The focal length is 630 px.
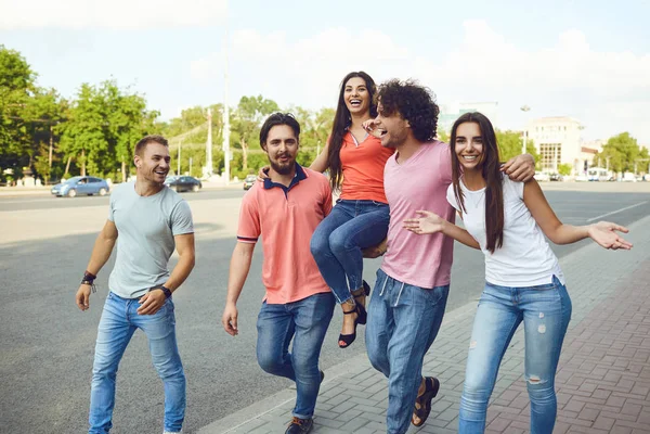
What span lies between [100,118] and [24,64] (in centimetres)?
671

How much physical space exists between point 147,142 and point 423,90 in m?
1.67

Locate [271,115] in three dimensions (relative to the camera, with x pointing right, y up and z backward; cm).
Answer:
(-33, 62, -386)

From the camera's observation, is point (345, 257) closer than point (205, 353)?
Yes

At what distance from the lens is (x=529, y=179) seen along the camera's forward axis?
3.10 metres

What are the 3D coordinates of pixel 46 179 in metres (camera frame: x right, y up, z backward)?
(-25.00, 3.35, -56.41)

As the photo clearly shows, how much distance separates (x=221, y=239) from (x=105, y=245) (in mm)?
10773

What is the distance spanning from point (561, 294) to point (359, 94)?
6.10ft

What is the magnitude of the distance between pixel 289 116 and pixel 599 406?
2.89 metres

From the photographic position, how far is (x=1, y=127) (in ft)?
137

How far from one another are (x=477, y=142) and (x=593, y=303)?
18.5 feet

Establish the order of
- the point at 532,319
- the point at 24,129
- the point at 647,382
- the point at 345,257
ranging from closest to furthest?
the point at 532,319 < the point at 345,257 < the point at 647,382 < the point at 24,129

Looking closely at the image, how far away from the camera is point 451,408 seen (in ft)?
14.2

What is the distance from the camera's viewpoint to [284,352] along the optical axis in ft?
12.7

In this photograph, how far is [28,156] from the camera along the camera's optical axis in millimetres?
58094

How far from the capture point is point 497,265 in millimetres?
3205

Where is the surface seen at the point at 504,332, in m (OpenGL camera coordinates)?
(0.90, -0.58, -3.15)

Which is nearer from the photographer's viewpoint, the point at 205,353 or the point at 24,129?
the point at 205,353

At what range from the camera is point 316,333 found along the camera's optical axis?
3742 millimetres

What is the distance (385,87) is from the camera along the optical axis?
11.8 ft

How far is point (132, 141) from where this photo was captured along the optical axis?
159ft

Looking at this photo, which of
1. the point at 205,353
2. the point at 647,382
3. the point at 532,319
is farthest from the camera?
the point at 205,353

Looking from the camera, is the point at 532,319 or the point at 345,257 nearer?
the point at 532,319
